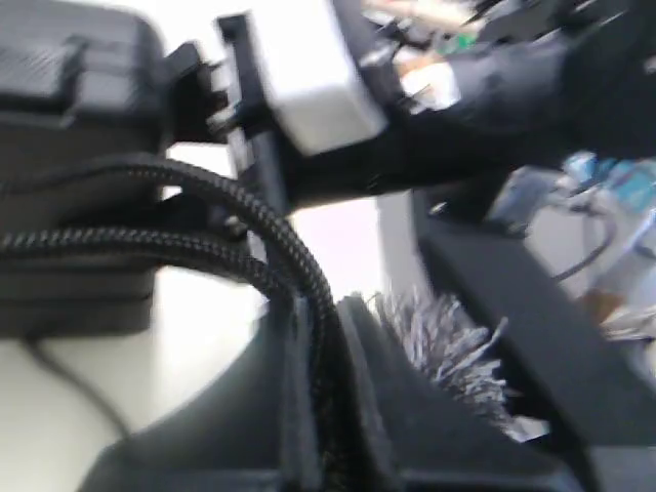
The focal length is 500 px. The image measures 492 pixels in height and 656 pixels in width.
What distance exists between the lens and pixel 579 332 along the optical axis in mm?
400

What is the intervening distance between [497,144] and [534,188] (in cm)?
23.5

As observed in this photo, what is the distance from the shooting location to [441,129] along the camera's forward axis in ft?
0.636

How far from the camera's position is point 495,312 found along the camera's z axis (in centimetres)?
39.2

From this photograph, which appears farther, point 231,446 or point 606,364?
point 606,364

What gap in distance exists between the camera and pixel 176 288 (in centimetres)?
35.1

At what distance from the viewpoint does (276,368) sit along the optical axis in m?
0.081

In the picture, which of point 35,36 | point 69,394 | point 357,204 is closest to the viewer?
point 35,36

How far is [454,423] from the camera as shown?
65 mm

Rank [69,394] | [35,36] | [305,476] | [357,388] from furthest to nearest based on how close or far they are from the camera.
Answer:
[69,394] → [35,36] → [357,388] → [305,476]

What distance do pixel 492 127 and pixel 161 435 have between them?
175 mm

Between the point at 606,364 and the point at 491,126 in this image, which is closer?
the point at 491,126

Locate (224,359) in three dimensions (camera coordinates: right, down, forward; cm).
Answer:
(-6.4, 8.6, 32.0)

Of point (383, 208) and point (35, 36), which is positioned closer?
point (35, 36)

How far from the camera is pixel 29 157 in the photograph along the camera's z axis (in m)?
0.155

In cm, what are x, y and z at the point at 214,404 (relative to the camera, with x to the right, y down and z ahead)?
(-1.5, 2.5, 6.9)

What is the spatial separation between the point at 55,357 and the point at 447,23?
1.062 metres

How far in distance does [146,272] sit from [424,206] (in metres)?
0.267

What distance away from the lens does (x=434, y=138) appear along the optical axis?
19.6 centimetres

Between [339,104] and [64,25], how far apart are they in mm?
95

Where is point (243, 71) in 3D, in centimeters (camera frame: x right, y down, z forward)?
(-3.4, -6.2, 20.8)

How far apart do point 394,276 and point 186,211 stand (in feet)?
0.845

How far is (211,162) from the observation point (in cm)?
45.2
